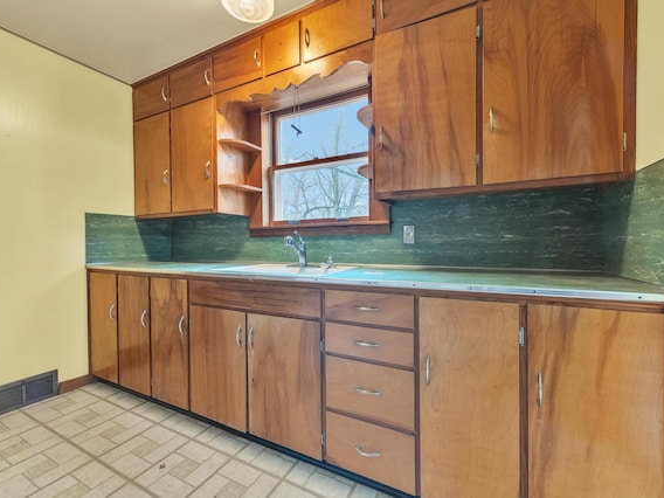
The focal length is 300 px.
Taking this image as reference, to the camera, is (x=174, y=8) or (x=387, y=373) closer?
(x=387, y=373)

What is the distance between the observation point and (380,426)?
1.28m

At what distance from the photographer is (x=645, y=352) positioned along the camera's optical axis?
883mm

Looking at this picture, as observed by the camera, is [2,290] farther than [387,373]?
Yes

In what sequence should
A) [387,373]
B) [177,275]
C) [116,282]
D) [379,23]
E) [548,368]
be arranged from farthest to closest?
1. [116,282]
2. [177,275]
3. [379,23]
4. [387,373]
5. [548,368]

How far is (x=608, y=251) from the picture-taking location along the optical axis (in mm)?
1372

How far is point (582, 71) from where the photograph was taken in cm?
119

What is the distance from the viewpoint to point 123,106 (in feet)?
8.69

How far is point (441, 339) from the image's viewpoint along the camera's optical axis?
1.15 m

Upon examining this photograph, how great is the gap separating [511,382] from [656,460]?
0.40m

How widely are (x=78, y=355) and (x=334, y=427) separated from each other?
7.29 feet

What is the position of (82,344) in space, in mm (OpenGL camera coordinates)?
(-1954, -747, -2423)

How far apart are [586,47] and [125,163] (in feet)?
10.4

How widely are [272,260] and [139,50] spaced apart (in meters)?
1.78

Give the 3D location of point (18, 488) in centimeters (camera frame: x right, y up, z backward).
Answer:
(-142, -108, -140)

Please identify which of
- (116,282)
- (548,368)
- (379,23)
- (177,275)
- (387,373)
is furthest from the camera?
(116,282)

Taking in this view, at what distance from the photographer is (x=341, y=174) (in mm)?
2188

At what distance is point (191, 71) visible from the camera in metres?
2.30

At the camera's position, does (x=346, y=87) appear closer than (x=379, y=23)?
No

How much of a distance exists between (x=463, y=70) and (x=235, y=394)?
6.52 ft

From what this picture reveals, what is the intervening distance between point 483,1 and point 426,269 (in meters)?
1.29

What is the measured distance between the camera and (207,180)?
2.28 metres

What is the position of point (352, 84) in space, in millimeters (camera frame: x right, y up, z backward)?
(139, 1101, -2035)
